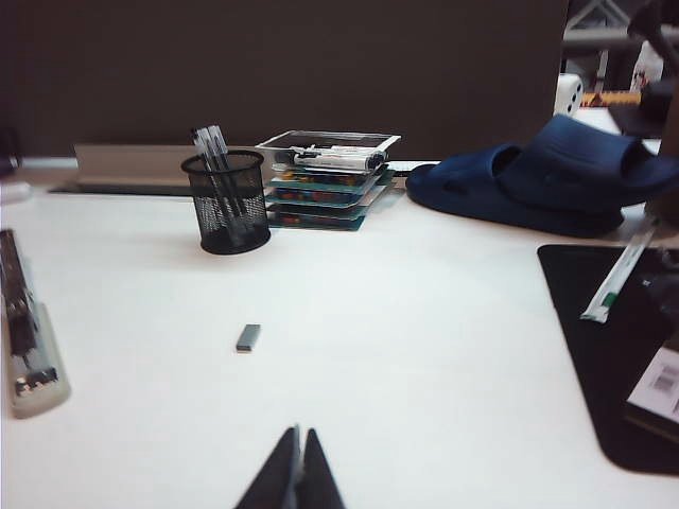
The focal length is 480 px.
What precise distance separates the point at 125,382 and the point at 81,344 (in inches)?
3.10

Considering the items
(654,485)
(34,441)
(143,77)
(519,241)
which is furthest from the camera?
(143,77)

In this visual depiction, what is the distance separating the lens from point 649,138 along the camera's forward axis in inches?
33.85

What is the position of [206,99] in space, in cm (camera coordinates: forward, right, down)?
(79.6, -22.9, -25.3)

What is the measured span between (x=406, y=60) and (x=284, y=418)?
561 mm

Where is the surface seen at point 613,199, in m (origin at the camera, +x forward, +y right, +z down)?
(0.499, 0.276, -0.055)

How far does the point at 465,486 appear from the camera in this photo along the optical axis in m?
0.267

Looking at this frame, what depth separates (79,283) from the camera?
51.0 cm

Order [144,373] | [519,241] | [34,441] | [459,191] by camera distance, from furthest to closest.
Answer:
[459,191], [519,241], [144,373], [34,441]

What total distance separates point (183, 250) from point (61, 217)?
0.254 m

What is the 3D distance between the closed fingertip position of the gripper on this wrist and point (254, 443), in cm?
22.9

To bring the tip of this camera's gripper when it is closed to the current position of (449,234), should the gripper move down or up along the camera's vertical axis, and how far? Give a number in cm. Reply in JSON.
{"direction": "up", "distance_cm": 5.8}

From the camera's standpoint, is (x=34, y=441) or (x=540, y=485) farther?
(x=34, y=441)

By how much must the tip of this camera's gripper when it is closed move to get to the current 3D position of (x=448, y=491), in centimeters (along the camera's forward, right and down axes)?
(16.9, 6.5, 9.3)

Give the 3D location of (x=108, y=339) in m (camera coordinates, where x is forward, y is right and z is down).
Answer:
(0.415, -0.203, 0.074)

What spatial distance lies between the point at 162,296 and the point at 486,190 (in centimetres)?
37.8

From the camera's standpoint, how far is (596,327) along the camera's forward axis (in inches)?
15.04

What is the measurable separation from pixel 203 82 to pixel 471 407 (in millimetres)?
676

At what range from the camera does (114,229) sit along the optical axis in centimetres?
63.8

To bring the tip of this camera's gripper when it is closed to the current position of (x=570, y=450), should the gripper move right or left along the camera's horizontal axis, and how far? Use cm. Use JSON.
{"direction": "right", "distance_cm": 14.0}

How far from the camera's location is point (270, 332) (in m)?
0.410

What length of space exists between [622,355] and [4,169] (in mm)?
1026

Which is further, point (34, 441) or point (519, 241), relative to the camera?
point (519, 241)

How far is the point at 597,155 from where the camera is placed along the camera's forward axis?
50.7cm

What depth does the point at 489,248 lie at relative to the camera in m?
0.524

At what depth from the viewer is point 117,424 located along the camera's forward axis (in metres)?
0.326
